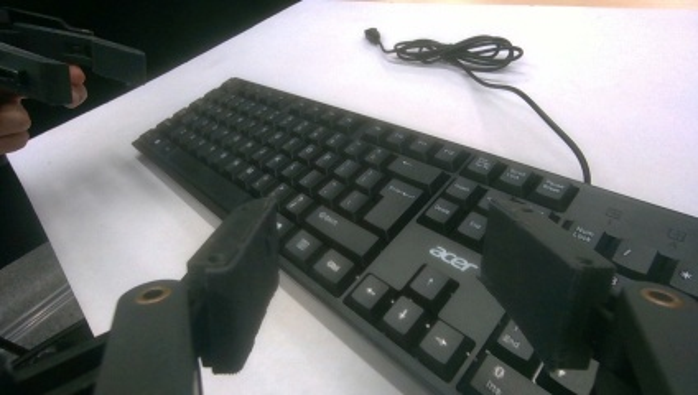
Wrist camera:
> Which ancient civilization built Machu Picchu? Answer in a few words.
The Inca
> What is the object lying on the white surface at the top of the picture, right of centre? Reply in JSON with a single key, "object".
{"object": "coiled black cable"}
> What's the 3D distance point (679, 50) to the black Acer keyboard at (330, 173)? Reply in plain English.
Measured point to point, point (679, 50) and the black Acer keyboard at (330, 173) are 28.3 cm apart.
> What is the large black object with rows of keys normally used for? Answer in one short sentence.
It is normally used for typing text and commands into a computer.
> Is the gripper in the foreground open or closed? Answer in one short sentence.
The gripper is open, with a wide gap between its two jaws.
